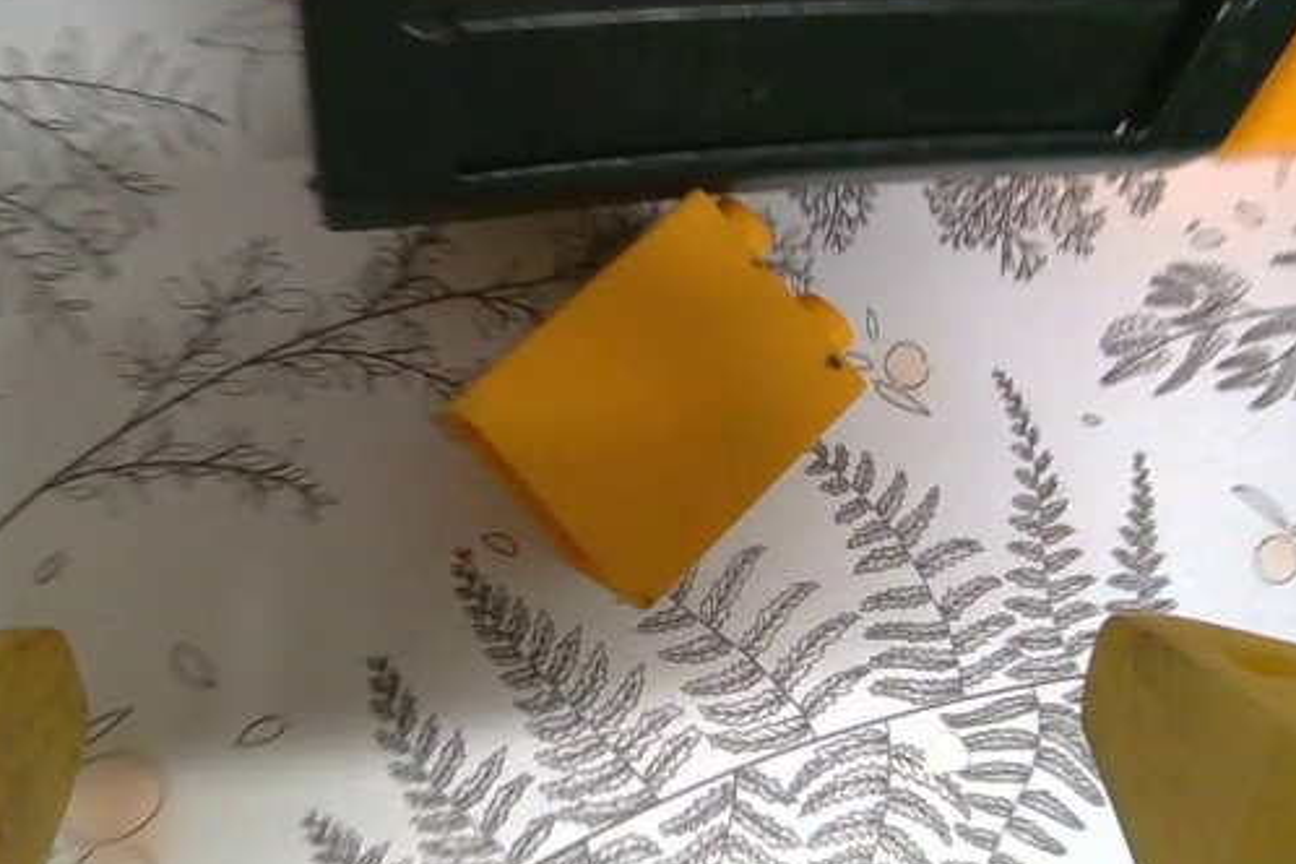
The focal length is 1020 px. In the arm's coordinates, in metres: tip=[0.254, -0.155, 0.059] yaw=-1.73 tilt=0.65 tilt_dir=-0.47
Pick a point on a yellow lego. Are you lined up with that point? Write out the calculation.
Yellow lego: pixel (649, 412)
Where the gripper would land if lowered straight down: (501, 602)
Gap right in the picture ≈ 0.011 m
Gap up in the picture ≈ 0.025 m
Picture right, in the arm's axes = (cos(yaw), sin(yaw)) = (cos(-1.73), sin(-1.73)) = (-0.159, -0.987)
Picture up, in the arm's axes = (-sin(yaw), cos(yaw)) = (0.987, -0.159)
Move = gap right × picture right + gap up × picture up = 0.011 × (-0.159, -0.987) + 0.025 × (0.987, -0.159) = (0.023, -0.015) m
Target = tip + move = (0.254, -0.155) + (0.023, -0.015) = (0.277, -0.170) m
Distance to move = √(0.023² + (-0.015)²) = 0.027 m
Lined up (within 0.02 m)? 0.027 ≥ 0.02, so no
